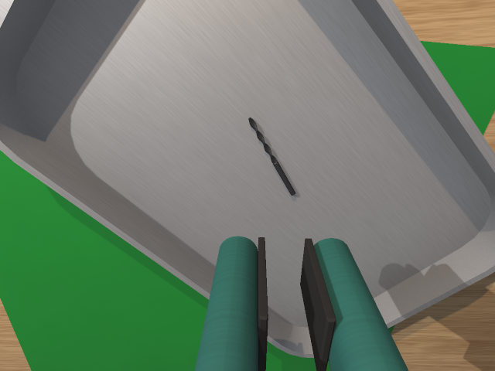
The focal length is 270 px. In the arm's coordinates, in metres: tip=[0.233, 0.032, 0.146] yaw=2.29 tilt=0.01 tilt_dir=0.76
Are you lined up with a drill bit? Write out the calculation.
Drill bit: pixel (272, 158)
Spot straight below the gripper: (272, 178)
Gap right in the picture ≈ -0.001 m
Gap up in the picture ≈ 0.014 m
Picture right, in the arm's axes = (cos(yaw), sin(yaw)) = (cos(2.29), sin(2.29)) = (-0.659, 0.752)
Picture up, in the arm's axes = (-sin(yaw), cos(yaw)) = (-0.752, -0.659)
Move = gap right × picture right + gap up × picture up = -0.001 × (-0.659, 0.752) + 0.014 × (-0.752, -0.659) = (-0.010, -0.010) m
Target = tip + move = (0.233, 0.032) + (-0.010, -0.010) = (0.223, 0.022) m
Distance to move = √((-0.010)² + (-0.010)²) = 0.014 m
Lined up (within 0.02 m)? 0.014 < 0.02, so yes
